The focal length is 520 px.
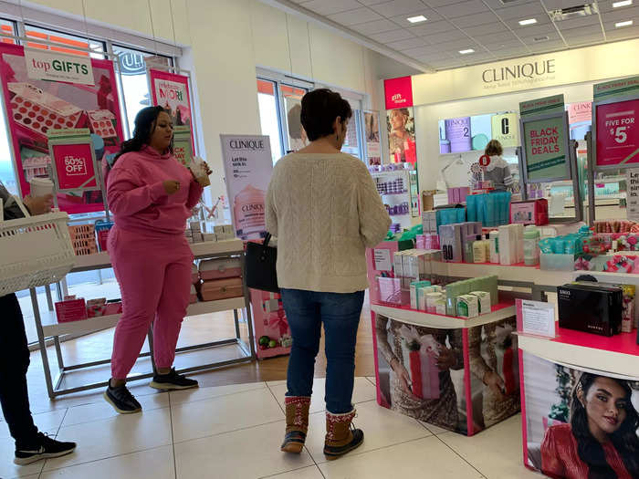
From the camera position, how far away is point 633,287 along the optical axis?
2.03 meters

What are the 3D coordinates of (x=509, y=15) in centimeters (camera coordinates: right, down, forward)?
(277, -326, 761)

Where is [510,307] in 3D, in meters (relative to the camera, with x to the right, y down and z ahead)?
(0.95, 0.33, 2.58)

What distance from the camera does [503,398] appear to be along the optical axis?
2604 millimetres

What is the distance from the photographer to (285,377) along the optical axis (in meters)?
3.56

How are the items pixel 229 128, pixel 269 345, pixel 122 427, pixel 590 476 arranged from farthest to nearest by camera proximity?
pixel 229 128
pixel 269 345
pixel 122 427
pixel 590 476

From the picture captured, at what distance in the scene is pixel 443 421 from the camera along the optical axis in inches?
101

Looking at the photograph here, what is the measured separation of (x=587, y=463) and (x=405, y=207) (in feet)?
22.4

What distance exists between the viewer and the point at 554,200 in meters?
6.54

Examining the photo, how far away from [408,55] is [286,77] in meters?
2.52

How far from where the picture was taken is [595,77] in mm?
9812

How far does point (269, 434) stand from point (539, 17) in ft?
24.9

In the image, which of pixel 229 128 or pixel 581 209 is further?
pixel 229 128

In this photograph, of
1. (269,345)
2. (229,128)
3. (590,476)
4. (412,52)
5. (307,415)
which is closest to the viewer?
(590,476)

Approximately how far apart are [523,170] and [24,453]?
3.34 m

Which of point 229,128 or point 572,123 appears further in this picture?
point 572,123

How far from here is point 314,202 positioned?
2.17m

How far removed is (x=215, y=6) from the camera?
6941 mm

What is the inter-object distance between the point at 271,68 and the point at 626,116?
6077mm

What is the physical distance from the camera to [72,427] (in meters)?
3.01

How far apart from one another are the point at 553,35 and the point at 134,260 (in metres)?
8.58

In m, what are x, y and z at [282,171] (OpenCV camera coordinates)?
(-0.16, -0.29, 2.22)

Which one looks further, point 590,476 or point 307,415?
point 307,415
